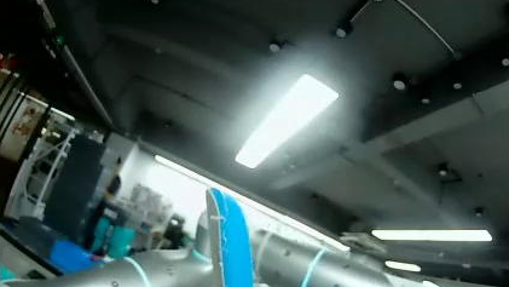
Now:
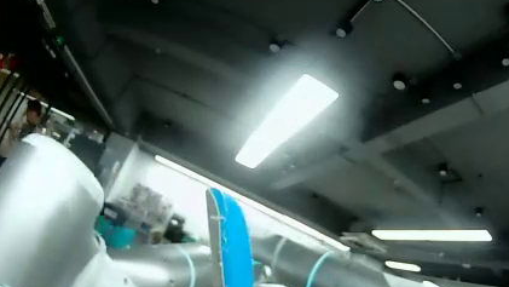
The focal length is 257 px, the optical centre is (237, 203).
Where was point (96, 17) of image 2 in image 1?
[96, 17]
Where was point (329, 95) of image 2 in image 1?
[329, 95]
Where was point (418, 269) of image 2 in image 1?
[418, 269]
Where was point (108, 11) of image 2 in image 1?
[108, 11]
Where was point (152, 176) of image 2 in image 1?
[152, 176]
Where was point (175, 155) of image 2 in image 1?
[176, 155]
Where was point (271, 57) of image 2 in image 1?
[271, 57]
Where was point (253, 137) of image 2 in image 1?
[253, 137]
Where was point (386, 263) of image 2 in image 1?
[386, 263]
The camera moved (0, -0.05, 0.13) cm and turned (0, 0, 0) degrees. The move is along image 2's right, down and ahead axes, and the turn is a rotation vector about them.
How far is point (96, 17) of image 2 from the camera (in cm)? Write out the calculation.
Same point in image 1: (96, 17)
Lens distortion: too large to triangulate
Depth ~ 222.4 cm
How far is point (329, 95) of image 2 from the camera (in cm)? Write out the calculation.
Same point in image 1: (329, 95)
Lens distortion: too large to triangulate
Depth ~ 154.8 cm
